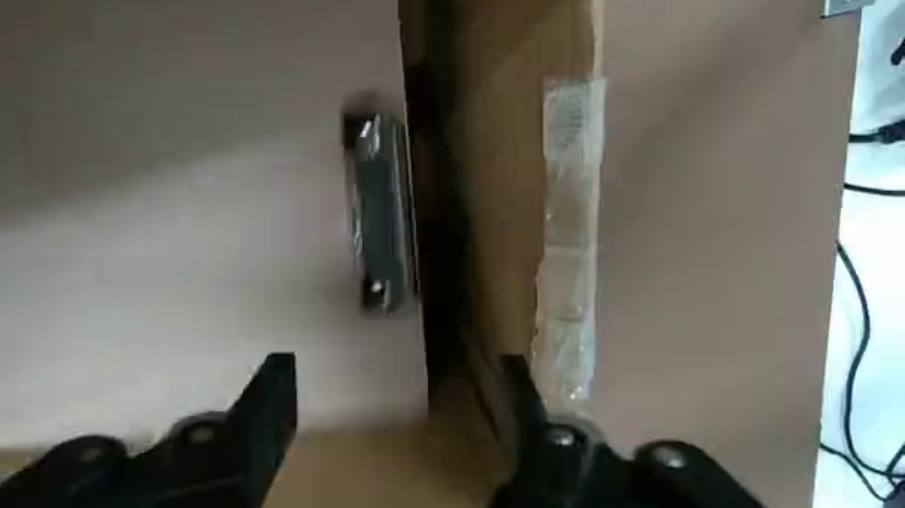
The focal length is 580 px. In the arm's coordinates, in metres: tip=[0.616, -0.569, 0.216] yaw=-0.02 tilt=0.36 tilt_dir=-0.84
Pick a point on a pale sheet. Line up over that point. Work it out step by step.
Pale sheet: at (146, 201)
Where the gripper would land: (351, 209)
Gap right in the image ≈ -0.086 m
Gap up in the image ≈ 0.010 m
Image right, in the arm's axes = (cos(yaw), sin(yaw)) = (cos(-0.02), sin(-0.02)) = (1.000, -0.020)
Image up, in the arm's axes = (-sin(yaw), cos(yaw)) = (0.020, 1.000)
Move = gap right * image right + gap up * image up = -0.086 * (1.000, -0.020) + 0.010 * (0.020, 1.000) = (-0.086, 0.012) m
New position = tip + move = (0.616, -0.569) + (-0.086, 0.012) = (0.530, -0.557) m
Length of the move = sqrt((-0.086)^2 + 0.012^2) = 0.087 m
Lined up to begin with (within 0.02 m)? 0.087 >= 0.02, so no
